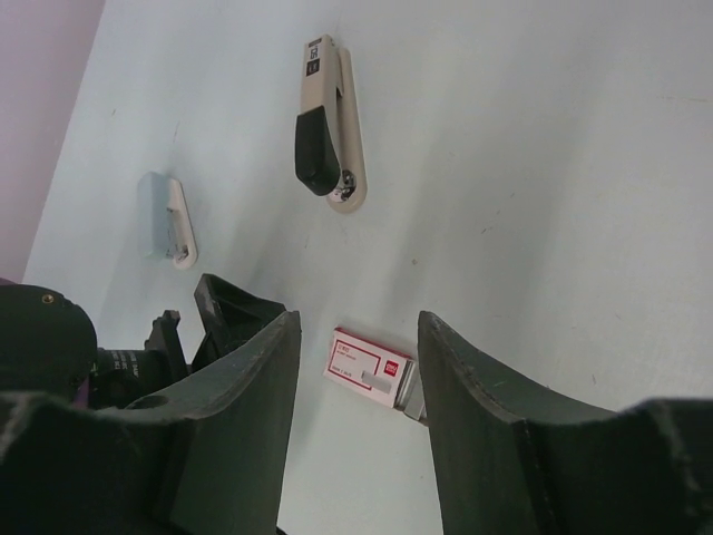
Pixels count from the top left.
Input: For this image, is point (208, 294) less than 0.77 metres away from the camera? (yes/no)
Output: yes
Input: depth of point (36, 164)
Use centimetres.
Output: Depth: 62.4 centimetres.
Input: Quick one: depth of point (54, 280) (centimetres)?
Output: The depth is 59.6 centimetres.
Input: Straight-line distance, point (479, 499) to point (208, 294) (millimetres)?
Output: Just about 276 millimetres.
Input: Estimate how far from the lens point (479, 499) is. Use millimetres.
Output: Its depth is about 72 millimetres.
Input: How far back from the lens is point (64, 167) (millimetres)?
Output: Around 633 millimetres.
